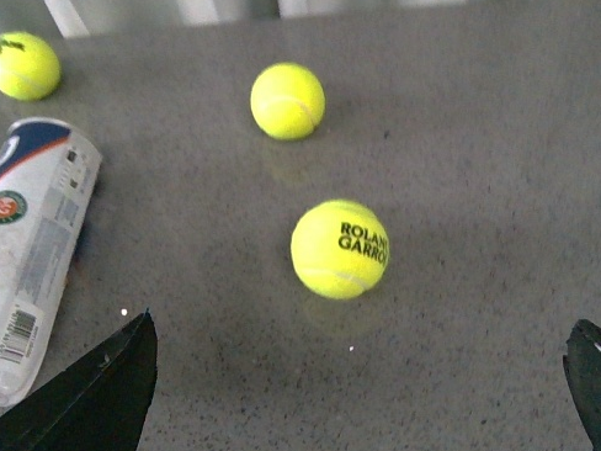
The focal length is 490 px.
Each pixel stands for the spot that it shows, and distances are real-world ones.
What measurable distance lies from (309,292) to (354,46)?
327 millimetres

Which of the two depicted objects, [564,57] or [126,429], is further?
[564,57]

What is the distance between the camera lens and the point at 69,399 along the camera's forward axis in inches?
2.90

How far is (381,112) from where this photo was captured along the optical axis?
0.482 m

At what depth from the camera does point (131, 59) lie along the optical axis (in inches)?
23.13

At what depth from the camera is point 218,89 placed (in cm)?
53.2

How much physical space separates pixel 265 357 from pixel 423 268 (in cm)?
13.3

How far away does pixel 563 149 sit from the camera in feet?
1.410

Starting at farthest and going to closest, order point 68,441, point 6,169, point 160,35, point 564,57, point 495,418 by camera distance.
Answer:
point 160,35 → point 564,57 → point 6,169 → point 495,418 → point 68,441

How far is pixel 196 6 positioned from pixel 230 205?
0.316 m

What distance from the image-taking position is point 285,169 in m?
0.445

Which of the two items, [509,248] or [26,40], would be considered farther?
[26,40]

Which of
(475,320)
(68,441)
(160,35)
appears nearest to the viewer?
(68,441)

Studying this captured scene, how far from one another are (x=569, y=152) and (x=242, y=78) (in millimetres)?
339

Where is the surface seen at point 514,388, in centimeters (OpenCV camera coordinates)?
(13.6, 10.4, 30.8)

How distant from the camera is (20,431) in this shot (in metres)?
0.068

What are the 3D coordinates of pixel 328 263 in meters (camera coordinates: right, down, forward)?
(0.018, 0.024, 0.320)

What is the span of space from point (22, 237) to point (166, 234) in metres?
0.107

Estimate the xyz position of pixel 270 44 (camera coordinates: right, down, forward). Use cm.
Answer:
(-3.6, -21.4, 57.8)

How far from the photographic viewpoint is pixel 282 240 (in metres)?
0.395

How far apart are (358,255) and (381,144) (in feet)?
0.553

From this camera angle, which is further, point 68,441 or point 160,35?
point 160,35

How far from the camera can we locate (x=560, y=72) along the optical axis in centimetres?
49.8
